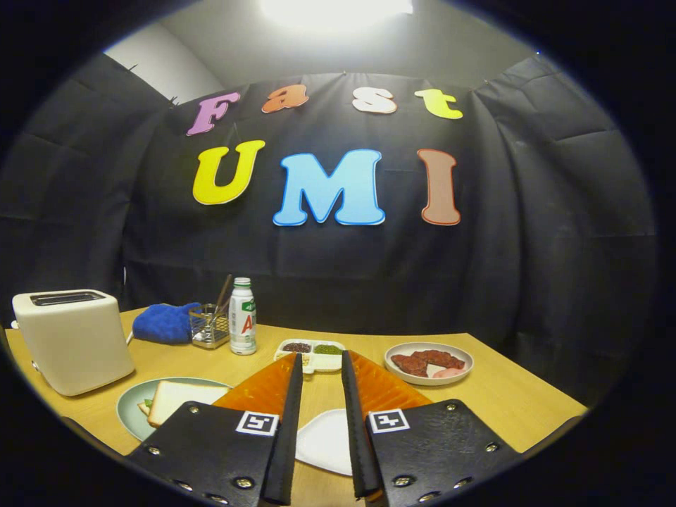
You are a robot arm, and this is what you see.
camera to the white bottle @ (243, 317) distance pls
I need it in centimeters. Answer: Approximately 46.3 cm
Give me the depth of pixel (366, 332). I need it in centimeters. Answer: Approximately 68.4 cm
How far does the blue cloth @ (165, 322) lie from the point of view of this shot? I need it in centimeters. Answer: Approximately 43.6 cm
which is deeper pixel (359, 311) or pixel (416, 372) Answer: Pixel (359, 311)
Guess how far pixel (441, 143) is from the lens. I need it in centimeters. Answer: Approximately 69.9 cm
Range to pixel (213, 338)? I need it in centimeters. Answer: Approximately 46.6 cm
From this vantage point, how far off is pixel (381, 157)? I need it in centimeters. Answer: Approximately 70.9 cm
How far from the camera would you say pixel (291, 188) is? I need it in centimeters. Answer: Approximately 73.1 cm
